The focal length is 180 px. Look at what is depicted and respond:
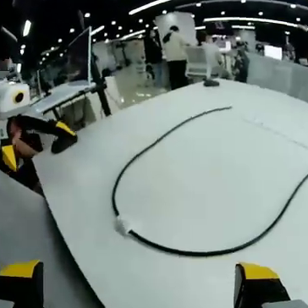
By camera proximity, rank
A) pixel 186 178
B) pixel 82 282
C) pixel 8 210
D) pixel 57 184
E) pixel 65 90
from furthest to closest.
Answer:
pixel 65 90 > pixel 57 184 > pixel 186 178 > pixel 8 210 > pixel 82 282

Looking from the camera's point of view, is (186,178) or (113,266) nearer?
(113,266)

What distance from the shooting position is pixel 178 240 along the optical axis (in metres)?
0.231

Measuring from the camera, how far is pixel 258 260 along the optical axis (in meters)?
0.179

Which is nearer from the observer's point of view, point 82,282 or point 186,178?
point 82,282

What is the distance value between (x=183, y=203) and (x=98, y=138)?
15.05 inches

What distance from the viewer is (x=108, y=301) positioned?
16.4 cm

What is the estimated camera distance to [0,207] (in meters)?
0.209

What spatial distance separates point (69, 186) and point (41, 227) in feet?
0.415

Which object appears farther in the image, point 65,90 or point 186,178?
point 65,90

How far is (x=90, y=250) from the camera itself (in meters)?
0.233

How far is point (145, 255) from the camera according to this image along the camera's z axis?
219 mm

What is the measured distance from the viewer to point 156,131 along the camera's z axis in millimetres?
523

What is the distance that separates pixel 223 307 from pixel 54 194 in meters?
0.399

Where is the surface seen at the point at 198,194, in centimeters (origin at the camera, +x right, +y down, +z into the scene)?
(7.8, 6.8, 30.0)

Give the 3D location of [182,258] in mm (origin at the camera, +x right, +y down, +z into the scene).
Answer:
(41, 136, 207)

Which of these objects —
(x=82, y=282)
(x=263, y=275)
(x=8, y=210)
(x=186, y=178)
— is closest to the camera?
(x=263, y=275)

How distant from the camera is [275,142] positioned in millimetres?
388

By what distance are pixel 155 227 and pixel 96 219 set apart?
107mm

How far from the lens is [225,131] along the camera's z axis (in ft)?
1.518

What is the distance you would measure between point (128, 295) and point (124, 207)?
15.8 centimetres

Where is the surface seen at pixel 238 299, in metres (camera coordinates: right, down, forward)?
(0.047, 0.071, 0.061)

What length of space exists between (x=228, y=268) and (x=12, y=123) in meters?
0.423
